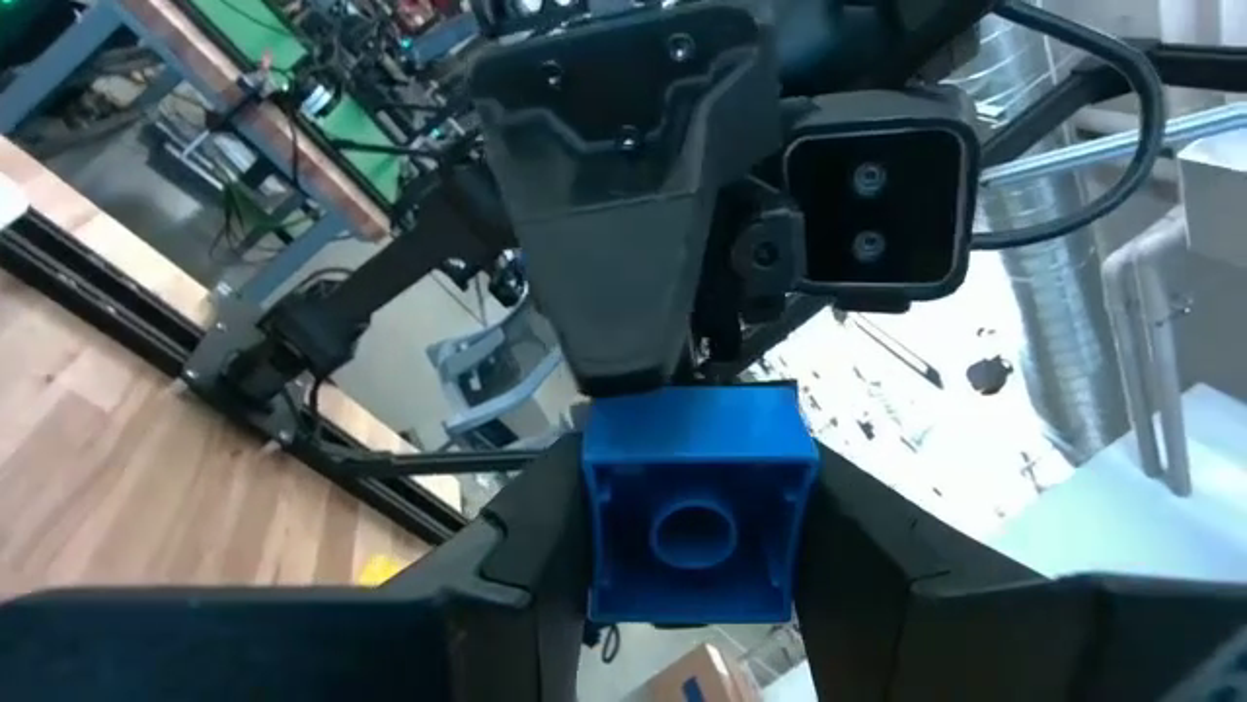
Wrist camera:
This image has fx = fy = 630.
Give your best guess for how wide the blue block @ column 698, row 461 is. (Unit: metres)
Looks like 0.030 m.
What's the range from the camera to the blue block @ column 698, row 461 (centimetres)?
Approximately 8.9 cm.
